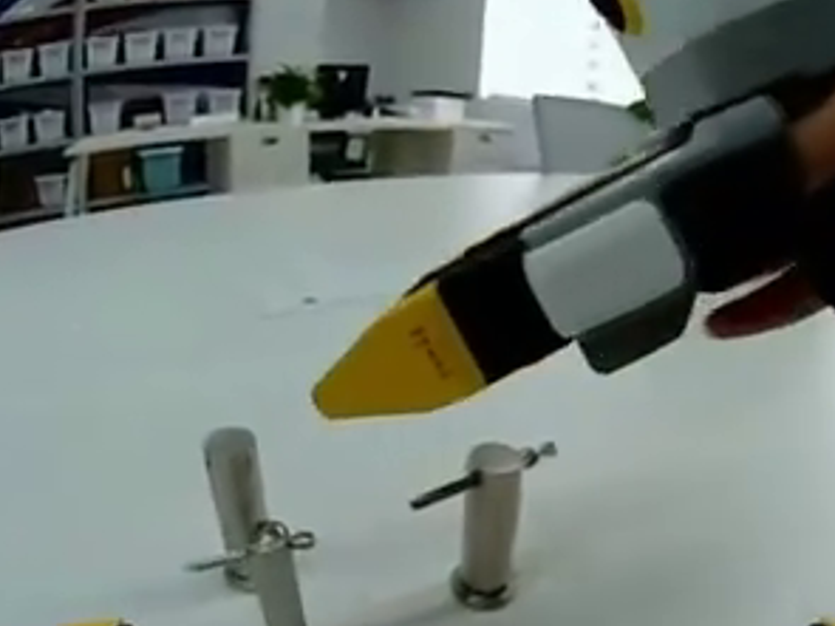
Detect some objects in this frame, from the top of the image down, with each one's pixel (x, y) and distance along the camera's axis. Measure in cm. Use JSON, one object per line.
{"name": "white plastic bin", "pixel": [219, 41], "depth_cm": 416.0}
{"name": "white plastic bin", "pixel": [179, 43], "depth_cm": 399.6}
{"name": "white plastic bin", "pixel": [140, 46], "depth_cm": 383.7}
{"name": "white plastic bin", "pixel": [55, 58], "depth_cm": 351.3}
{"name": "white plastic bin", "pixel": [15, 63], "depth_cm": 336.0}
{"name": "green potted plant", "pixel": [287, 92], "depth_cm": 297.3}
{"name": "white plastic bin", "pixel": [179, 106], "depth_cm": 421.6}
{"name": "white plastic bin", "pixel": [46, 126], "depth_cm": 370.4}
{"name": "office chair", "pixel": [570, 134], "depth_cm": 140.2}
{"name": "white plastic bin", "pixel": [52, 188], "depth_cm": 386.0}
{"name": "metal cylinder", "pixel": [230, 454], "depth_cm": 19.4}
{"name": "metal cylinder", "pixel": [482, 579], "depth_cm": 21.6}

